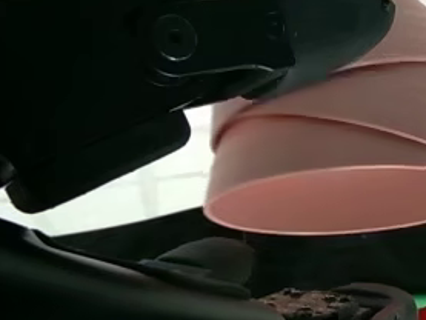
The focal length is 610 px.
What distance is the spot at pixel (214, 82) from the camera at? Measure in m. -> around 0.101 m
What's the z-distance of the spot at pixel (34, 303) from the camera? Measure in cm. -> around 6.3 cm
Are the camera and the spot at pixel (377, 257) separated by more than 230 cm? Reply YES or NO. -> NO
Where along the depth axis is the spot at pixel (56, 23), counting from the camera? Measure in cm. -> around 8.8 cm
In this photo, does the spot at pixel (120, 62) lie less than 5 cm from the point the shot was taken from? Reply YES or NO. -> NO
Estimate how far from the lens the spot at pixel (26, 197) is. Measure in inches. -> around 3.4 in
